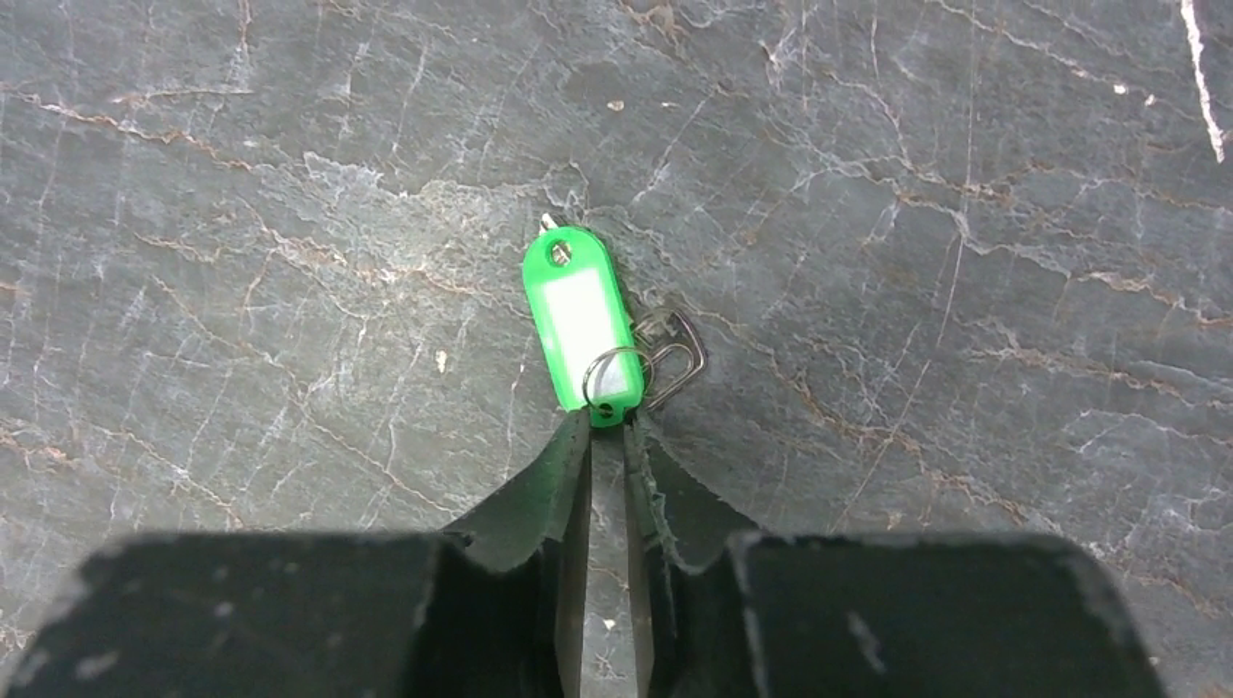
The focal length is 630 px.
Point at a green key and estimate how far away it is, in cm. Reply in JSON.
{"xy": [579, 313], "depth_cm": 14.7}
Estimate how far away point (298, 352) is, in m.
0.16
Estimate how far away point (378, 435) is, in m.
0.16
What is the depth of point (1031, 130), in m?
0.14
